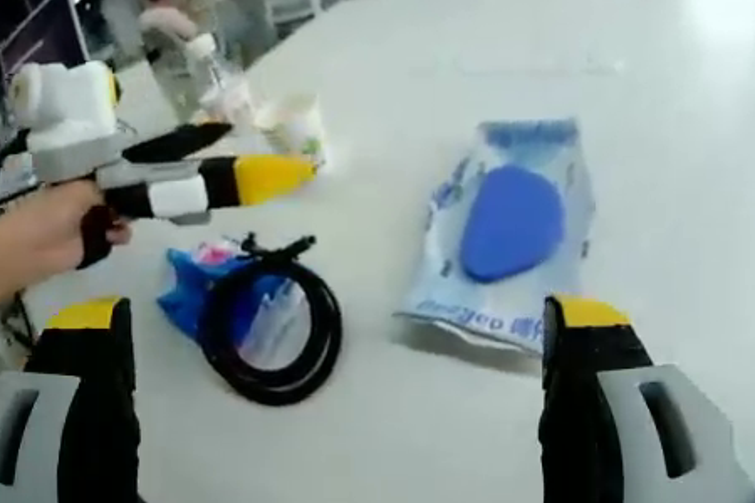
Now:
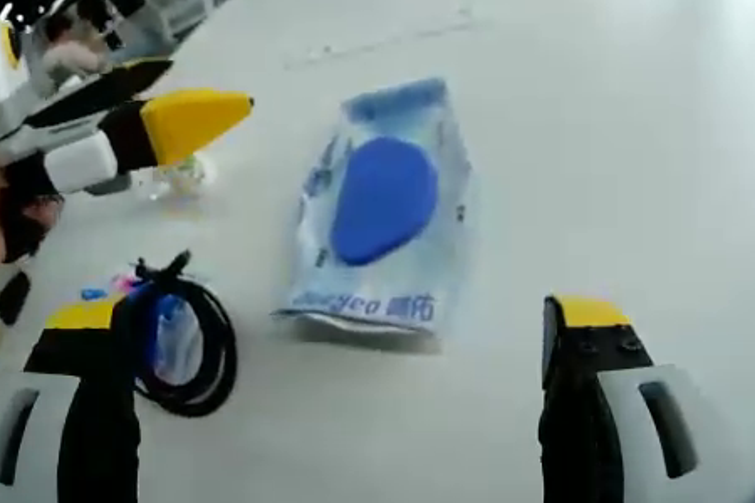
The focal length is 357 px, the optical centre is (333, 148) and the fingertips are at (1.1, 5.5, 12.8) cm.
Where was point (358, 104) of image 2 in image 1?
[494, 131]
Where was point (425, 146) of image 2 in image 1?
[556, 182]
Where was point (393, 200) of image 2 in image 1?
[522, 227]
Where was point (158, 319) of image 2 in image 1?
[261, 299]
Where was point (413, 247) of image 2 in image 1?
[539, 274]
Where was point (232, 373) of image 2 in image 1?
[331, 364]
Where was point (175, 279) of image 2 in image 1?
[288, 261]
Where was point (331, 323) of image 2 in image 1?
[455, 333]
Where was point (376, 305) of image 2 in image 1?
[500, 323]
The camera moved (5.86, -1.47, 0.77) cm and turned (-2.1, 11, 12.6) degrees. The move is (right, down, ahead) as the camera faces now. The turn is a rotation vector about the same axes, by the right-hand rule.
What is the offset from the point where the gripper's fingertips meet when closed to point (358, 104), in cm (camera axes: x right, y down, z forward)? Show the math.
Same point in image 1: (494, 131)
Lens distortion: too large to triangulate
Depth ≈ 32.4 cm
Right of the camera = (x - centre x) * depth / focal length = (358 - 333) * 32.4 / 357 = 2.3 cm
Down from the camera = (y - centre y) * depth / focal length = (104 - 148) * 32.4 / 357 = -4.0 cm
From the fingertips = (right, down, depth) - fingertips = (2.3, -4.0, 32.4) - (1.1, 5.5, 12.8) = (1.2, -9.5, 19.6) cm
Between the fingers? no
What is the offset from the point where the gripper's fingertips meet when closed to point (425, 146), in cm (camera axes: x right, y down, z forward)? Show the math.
Same point in image 1: (556, 182)
Lens distortion: too large to triangulate
Depth ≈ 26.7 cm
Right of the camera = (x - centre x) * depth / focal length = (425 - 333) * 26.7 / 357 = 6.9 cm
Down from the camera = (y - centre y) * depth / focal length = (146 - 148) * 26.7 / 357 = -0.1 cm
From the fingertips = (right, down, depth) - fingertips = (6.9, -0.1, 26.7) - (1.1, 5.5, 12.8) = (5.8, -5.6, 13.9) cm
Between the fingers? no
